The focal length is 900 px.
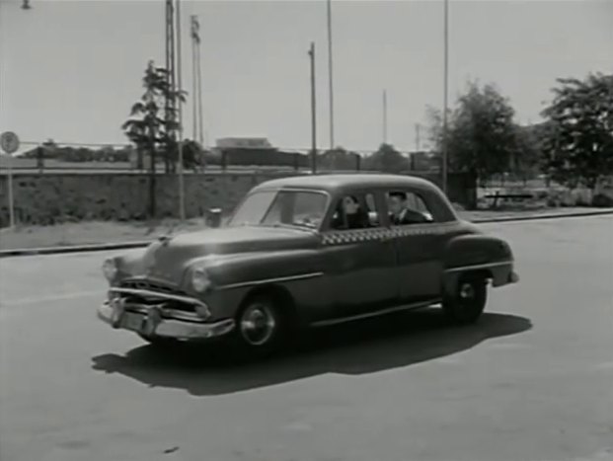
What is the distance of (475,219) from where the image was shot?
2981cm

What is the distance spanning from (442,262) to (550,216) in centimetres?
2444

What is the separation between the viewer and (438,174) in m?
37.8

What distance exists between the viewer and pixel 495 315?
28.2 ft

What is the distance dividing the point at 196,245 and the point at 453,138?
109 ft

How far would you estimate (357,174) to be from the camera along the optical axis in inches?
297

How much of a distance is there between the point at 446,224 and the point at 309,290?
1.82 metres

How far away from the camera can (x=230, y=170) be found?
31781 mm

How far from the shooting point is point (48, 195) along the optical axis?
2486 centimetres

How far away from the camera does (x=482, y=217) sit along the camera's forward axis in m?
30.7

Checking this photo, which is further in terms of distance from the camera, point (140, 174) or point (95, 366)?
point (140, 174)

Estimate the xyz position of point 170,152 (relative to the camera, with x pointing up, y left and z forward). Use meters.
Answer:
(2.41, 4.22, 27.80)

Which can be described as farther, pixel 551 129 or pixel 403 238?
pixel 551 129

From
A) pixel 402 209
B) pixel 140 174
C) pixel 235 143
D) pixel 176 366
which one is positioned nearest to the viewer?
pixel 176 366

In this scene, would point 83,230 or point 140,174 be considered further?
point 140,174

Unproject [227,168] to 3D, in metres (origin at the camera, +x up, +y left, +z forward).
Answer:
(2.21, 2.81, 31.94)

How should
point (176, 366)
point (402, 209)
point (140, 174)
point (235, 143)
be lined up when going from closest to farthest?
1. point (176, 366)
2. point (402, 209)
3. point (140, 174)
4. point (235, 143)

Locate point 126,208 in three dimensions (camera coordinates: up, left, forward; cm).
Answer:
(65, 536, 2678)

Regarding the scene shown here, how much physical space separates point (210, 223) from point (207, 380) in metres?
2.40

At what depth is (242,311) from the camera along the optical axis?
627 cm

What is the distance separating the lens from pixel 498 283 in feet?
27.1

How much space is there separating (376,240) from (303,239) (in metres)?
0.70

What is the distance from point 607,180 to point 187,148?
61.8ft
